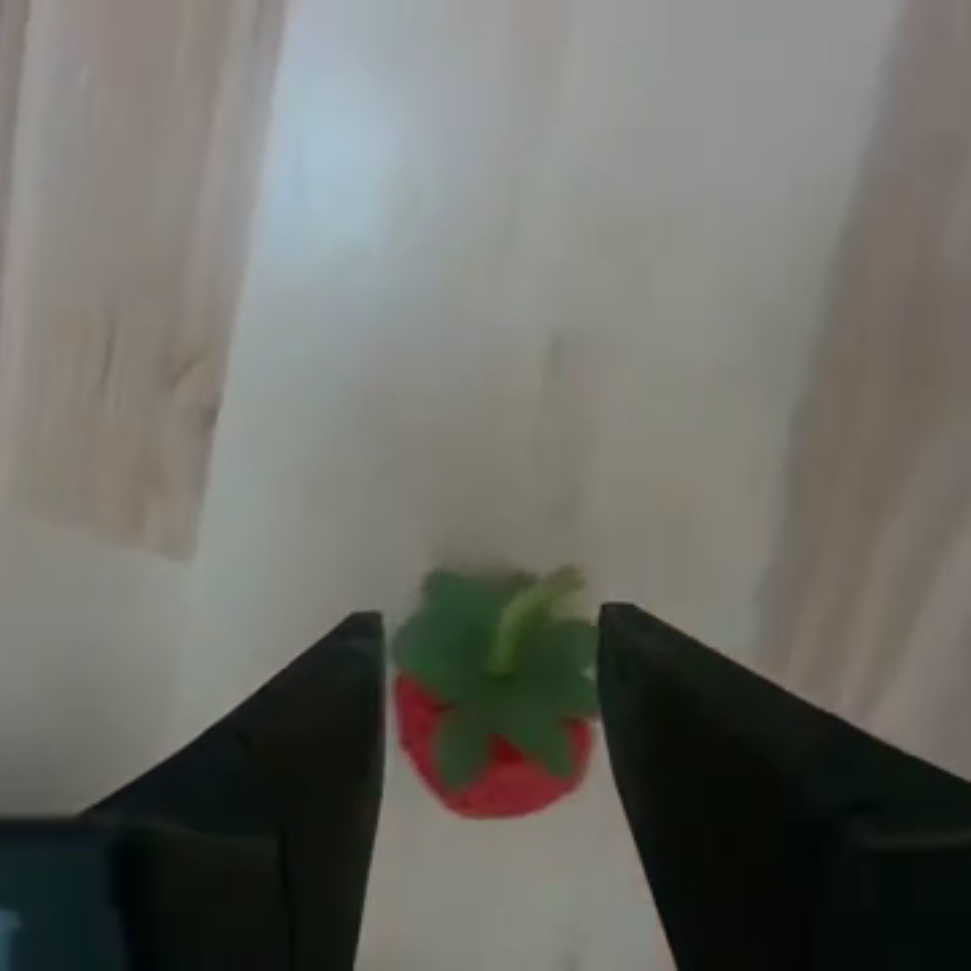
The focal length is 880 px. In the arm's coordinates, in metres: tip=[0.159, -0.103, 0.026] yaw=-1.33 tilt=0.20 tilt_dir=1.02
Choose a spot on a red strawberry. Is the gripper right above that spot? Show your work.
Red strawberry: pixel (494, 708)
Spot straight below the gripper: (500, 551)
Offset right in the image ~ 0.000 m
Offset up in the image ~ -0.020 m
Image right, in the arm's axes = (cos(yaw), sin(yaw)) = (cos(-1.33), sin(-1.33)) = (0.238, -0.971)
Image up, in the arm's axes = (-sin(yaw), cos(yaw)) = (0.971, 0.238)
Move = offset right * image right + offset up * image up = 0.000 * (0.238, -0.971) + (-0.020) * (0.971, 0.238) = (-0.019, -0.005) m
Target = tip + move = (0.159, -0.103) + (-0.019, -0.005) = (0.140, -0.108) m
Length of the move = sqrt((-0.019)**2 + (-0.005)**2) = 0.01965 m
Lined up (within 0.02 m)? 0.01965 < 0.02, so yes
